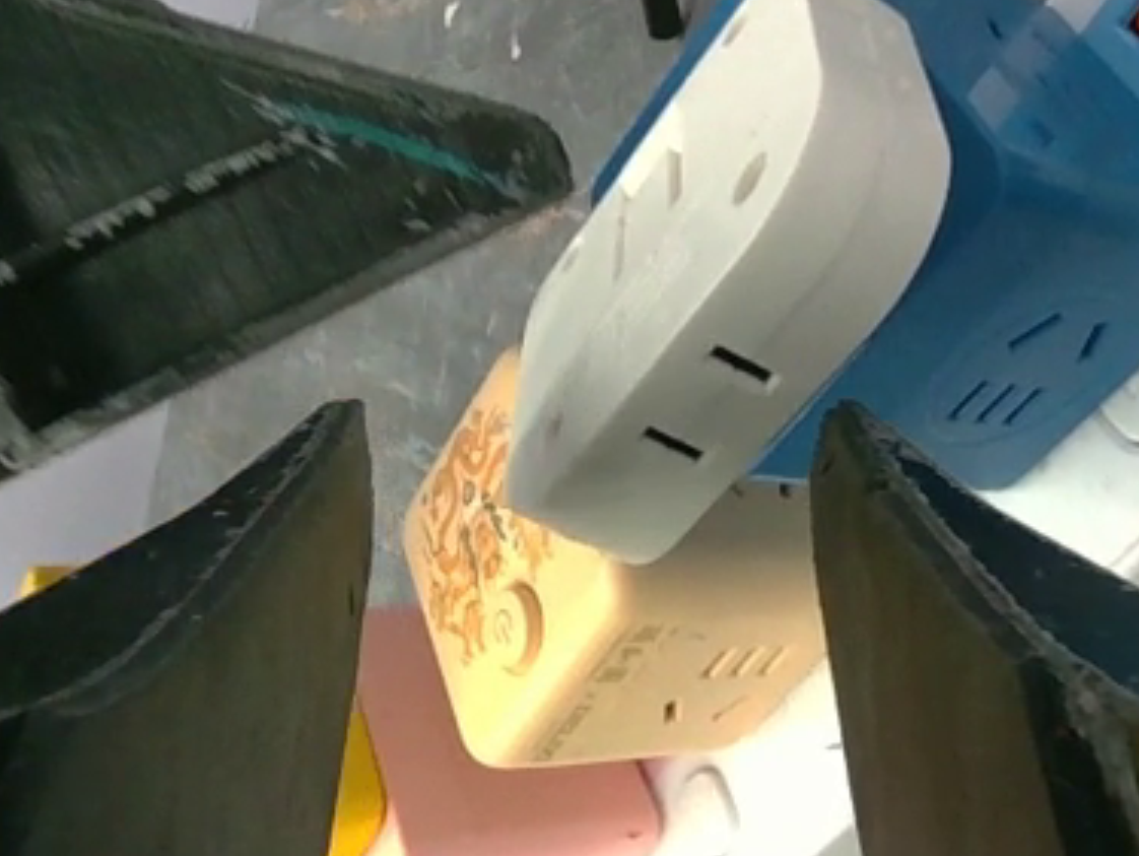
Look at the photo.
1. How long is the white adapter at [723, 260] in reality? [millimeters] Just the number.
68
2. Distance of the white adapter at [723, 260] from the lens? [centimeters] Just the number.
13.0
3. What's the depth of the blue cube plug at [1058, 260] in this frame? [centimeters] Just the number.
16.6
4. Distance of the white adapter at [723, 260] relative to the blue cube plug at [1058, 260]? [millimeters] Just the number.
58
